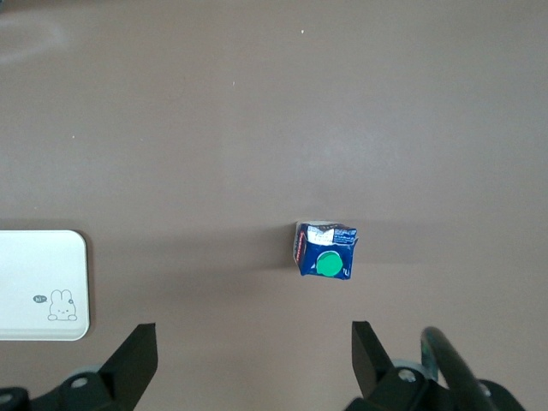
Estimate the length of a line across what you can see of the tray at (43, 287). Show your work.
Real span: about 22.1 cm
Opposite edges: (44, 230), (44, 340)
Span in pixels = 340 - 230 = 110 px
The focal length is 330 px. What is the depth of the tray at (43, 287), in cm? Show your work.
Depth = focal length * real span / span in pixels = 330 * 22.1 / 110 = 66.3 cm
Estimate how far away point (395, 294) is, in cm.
63.0
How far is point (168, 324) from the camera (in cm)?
65.2
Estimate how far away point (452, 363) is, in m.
0.109
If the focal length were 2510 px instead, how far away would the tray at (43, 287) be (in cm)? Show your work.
Depth = focal length * real span / span in pixels = 2510 * 22.1 / 110 = 504.3 cm
